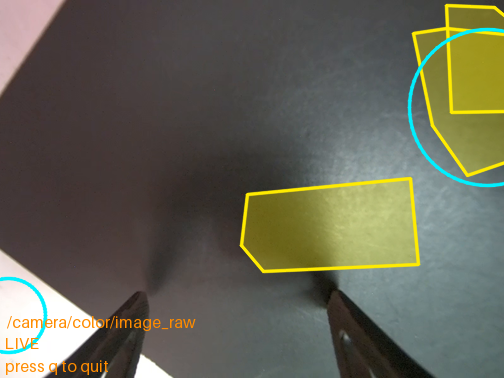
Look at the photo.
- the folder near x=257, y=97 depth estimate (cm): 6.9
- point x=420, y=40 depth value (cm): 6.5
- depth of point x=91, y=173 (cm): 7.6
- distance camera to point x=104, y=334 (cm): 6.5
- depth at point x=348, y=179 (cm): 8.1
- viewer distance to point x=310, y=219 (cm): 8.6
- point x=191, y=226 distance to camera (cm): 8.7
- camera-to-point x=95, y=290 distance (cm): 9.8
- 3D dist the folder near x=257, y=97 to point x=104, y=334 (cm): 8.7
